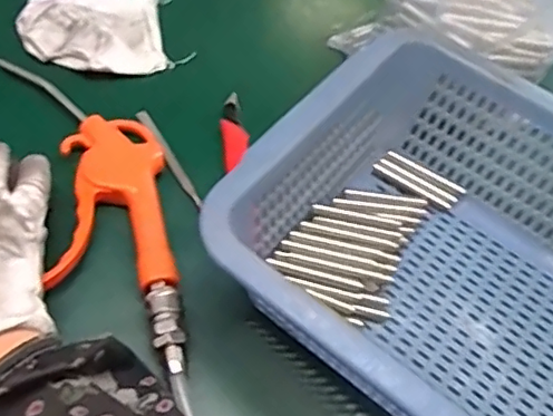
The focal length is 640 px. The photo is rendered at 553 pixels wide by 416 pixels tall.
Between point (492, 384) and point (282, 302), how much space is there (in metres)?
0.146

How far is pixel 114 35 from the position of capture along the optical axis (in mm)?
505

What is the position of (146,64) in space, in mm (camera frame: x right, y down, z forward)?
(-106, -116, 506)

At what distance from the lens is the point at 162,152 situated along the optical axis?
0.442 meters

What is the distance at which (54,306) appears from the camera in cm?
37.7

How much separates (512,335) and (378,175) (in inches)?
5.37

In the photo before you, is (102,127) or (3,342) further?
(102,127)

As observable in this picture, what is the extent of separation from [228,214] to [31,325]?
0.115 metres

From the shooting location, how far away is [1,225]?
1.118 ft

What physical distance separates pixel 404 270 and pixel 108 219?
197mm

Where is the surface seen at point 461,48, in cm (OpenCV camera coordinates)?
(11.9, -10.5, 42.8)

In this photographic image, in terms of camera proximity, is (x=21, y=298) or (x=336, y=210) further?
(x=336, y=210)

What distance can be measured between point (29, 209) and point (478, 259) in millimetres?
291

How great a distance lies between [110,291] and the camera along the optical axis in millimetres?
401

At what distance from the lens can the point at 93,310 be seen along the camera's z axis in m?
0.390

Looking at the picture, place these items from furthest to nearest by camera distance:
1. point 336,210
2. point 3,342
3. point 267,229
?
point 336,210 > point 267,229 > point 3,342

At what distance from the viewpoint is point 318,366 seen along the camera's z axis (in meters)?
0.388

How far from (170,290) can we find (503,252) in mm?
228

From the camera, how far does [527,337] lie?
420 millimetres

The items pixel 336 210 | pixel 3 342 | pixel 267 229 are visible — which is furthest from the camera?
pixel 336 210

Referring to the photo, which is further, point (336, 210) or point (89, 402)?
point (336, 210)

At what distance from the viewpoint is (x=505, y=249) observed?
1.484 ft

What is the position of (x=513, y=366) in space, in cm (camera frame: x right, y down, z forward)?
(13.9, 9.3, 40.5)
